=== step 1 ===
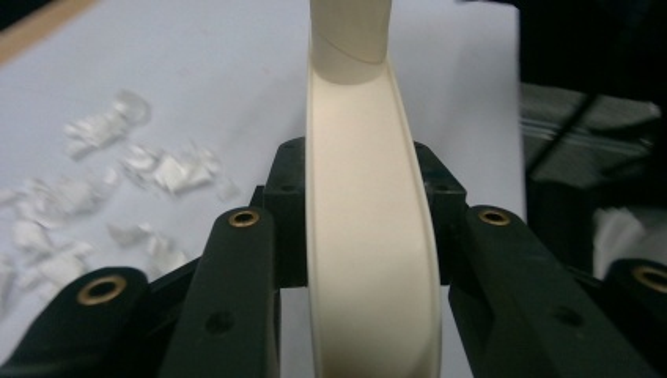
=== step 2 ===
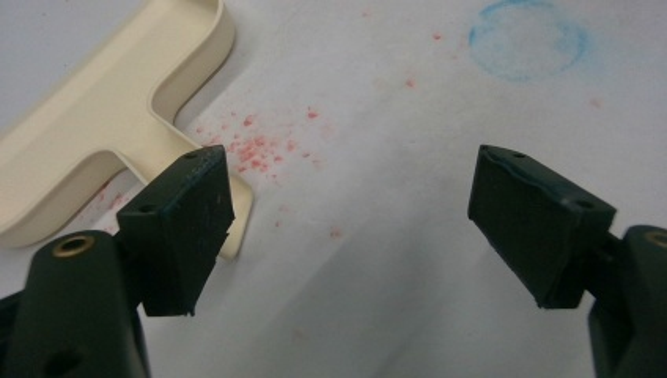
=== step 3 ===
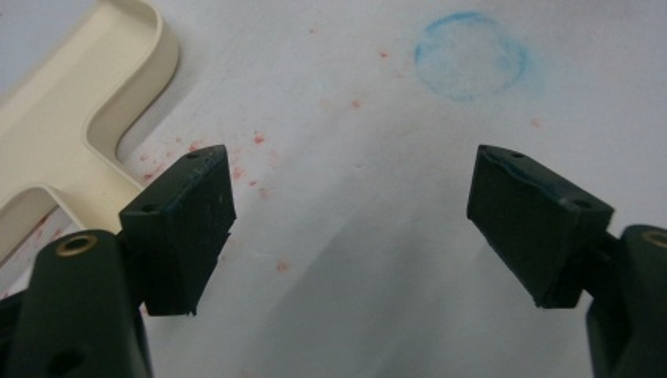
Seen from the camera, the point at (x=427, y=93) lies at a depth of 15 cm.
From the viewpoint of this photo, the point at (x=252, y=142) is 15 cm away.
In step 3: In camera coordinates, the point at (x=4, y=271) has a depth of 15 cm.
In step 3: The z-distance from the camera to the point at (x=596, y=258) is 7 cm.
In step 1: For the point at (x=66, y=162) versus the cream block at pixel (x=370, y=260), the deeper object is the point at (x=66, y=162).
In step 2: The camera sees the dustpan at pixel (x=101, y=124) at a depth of 19 cm.
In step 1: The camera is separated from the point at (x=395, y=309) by 7 cm.
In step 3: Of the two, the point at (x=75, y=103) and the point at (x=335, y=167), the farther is the point at (x=75, y=103).
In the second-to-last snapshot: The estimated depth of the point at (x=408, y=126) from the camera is 14 cm.
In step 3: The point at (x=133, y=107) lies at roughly 17 cm from the camera.
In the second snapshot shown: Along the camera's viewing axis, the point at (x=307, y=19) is 19 cm out.
